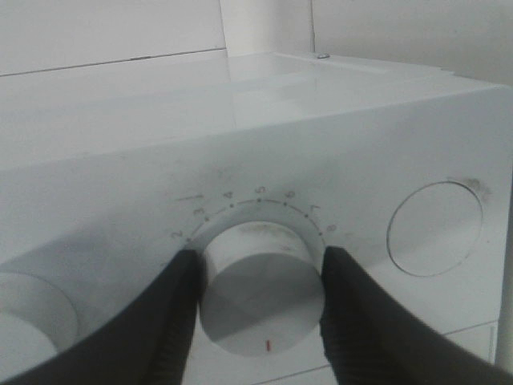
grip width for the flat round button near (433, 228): 36 millimetres
